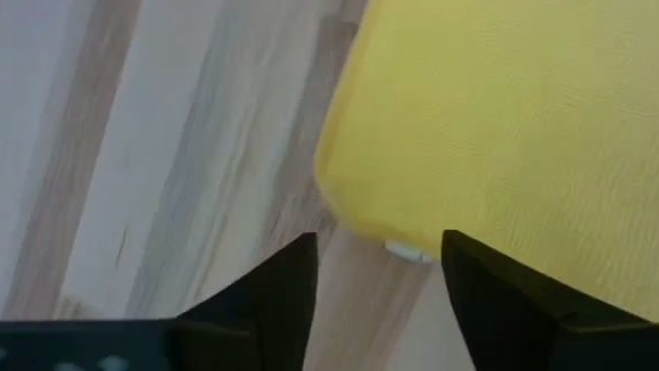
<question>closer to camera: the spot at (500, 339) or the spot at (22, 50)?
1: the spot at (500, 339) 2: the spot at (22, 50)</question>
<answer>1</answer>
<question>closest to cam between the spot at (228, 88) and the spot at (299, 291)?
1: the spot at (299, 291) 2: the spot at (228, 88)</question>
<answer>1</answer>
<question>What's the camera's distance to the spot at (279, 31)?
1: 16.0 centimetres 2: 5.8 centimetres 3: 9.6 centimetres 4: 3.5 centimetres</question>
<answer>1</answer>
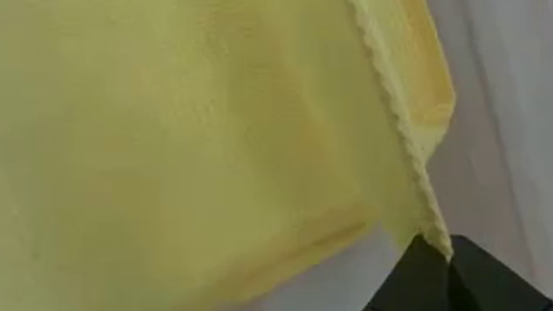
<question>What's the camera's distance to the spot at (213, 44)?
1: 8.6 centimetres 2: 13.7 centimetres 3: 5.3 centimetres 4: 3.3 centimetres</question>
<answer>2</answer>
